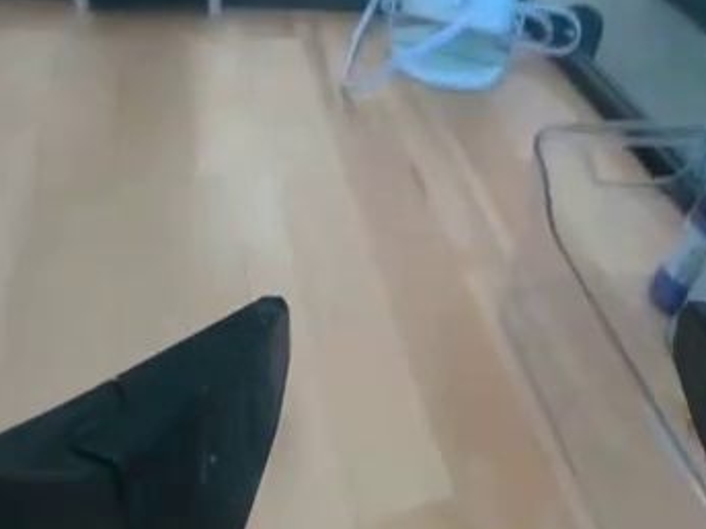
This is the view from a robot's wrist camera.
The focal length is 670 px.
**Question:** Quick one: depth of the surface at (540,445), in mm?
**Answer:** About 317 millimetres

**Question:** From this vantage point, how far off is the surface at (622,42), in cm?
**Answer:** About 290.5 centimetres

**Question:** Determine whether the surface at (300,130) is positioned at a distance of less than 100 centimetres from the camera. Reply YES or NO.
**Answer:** YES

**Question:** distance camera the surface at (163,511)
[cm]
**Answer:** About 6.9 centimetres

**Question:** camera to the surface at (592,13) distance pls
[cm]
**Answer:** About 62.1 centimetres

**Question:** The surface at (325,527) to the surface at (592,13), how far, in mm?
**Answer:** About 547 millimetres

